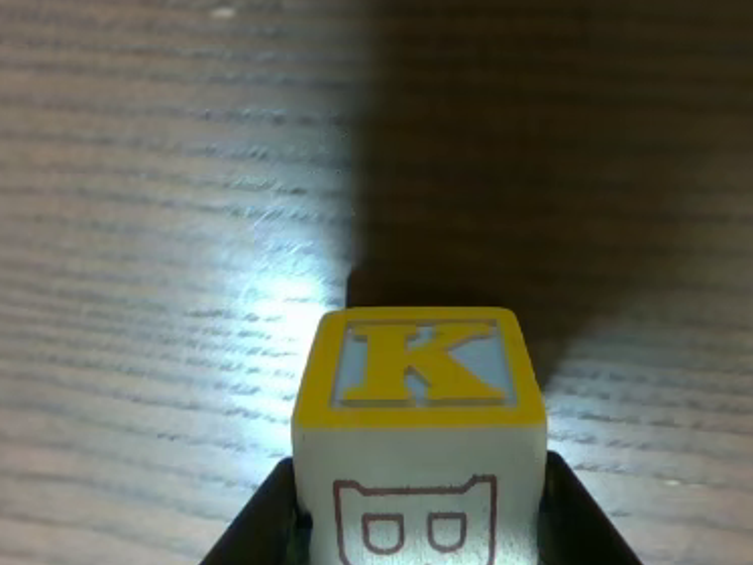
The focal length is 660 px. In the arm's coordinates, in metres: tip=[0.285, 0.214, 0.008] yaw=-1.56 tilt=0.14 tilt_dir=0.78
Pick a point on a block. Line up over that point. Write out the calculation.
Block: at (418, 422)
Where the gripper would land: (408, 516)
Offset right in the picture ~ 0.002 m
Offset up in the picture ~ 0.025 m
Picture right, in the arm's axes = (cos(yaw), sin(yaw)) = (cos(-1.56), sin(-1.56)) = (0.011, -1.000)
Picture up, in the arm's axes = (-sin(yaw), cos(yaw)) = (1.000, 0.011)
Move = offset right * picture right + offset up * picture up = 0.002 * (0.011, -1.000) + 0.025 * (1.000, 0.011) = (0.025, -0.002) m
New position = tip + move = (0.285, 0.214) + (0.025, -0.002) = (0.310, 0.212) m
Distance to move = sqrt(0.025**2 + (-0.002)**2) = 0.025 m
Lined up already (within 0.02 m)? 0.025 >= 0.02, so no
